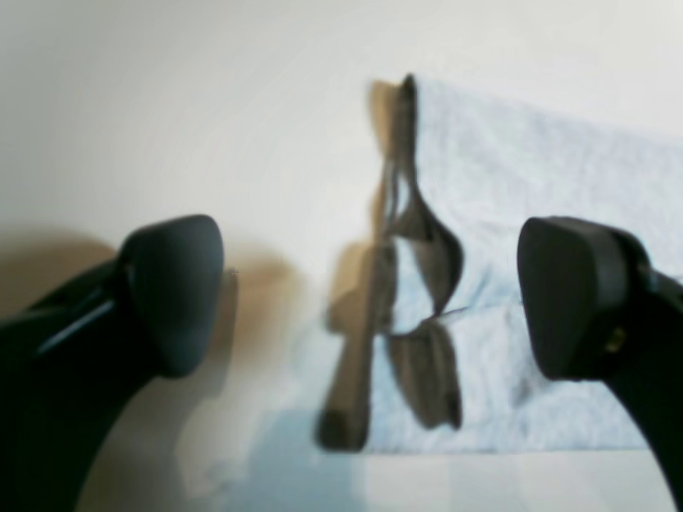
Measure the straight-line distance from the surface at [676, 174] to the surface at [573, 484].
190 mm
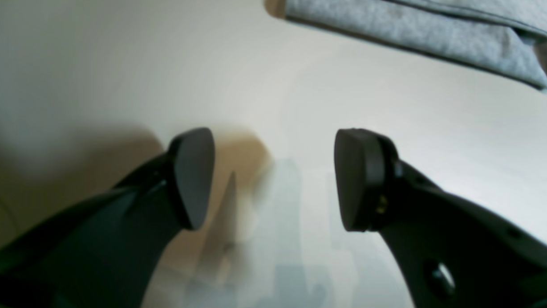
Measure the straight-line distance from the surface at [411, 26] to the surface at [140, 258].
200 mm
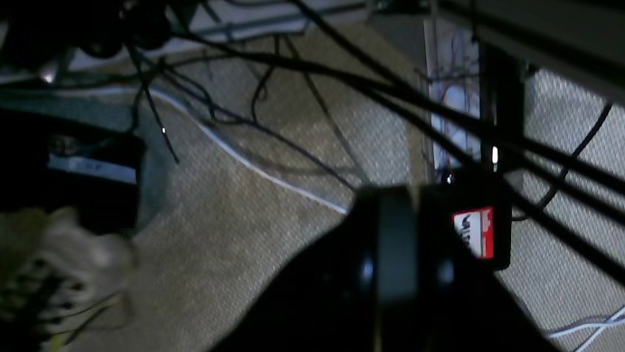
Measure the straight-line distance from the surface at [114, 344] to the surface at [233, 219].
227 mm
